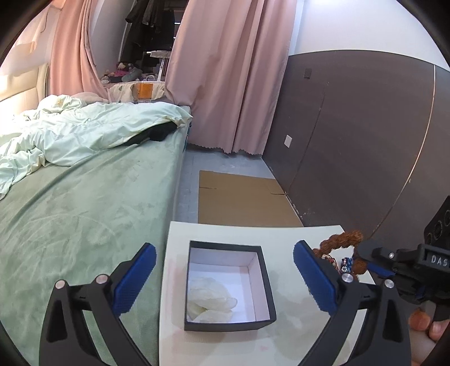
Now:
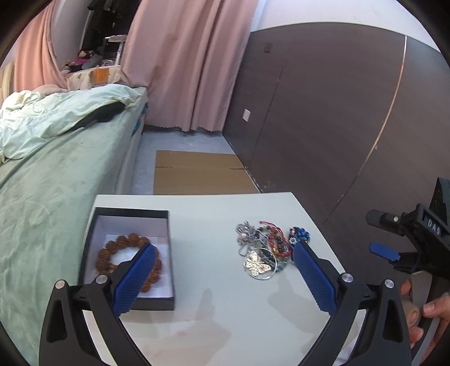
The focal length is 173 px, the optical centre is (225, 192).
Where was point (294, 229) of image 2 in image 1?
[345, 259]
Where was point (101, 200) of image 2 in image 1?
[176, 227]
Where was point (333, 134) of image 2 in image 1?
[372, 166]
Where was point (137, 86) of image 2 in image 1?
[181, 105]
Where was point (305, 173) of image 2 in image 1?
[345, 203]
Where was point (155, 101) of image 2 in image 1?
[198, 121]
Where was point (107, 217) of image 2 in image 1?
[198, 249]
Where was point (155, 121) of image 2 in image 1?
[197, 140]
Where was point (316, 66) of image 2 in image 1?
[356, 96]
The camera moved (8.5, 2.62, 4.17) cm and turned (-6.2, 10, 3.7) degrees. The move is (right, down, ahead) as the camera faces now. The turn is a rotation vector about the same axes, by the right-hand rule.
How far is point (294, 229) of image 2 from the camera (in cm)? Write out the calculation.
In image 1: (345, 259)
Lens distortion: too large to triangulate
Estimated depth ≈ 30.3 cm
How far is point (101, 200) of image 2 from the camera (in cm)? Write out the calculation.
In image 1: (176, 227)
Lens distortion: too large to triangulate
Estimated depth ≈ 26.1 cm
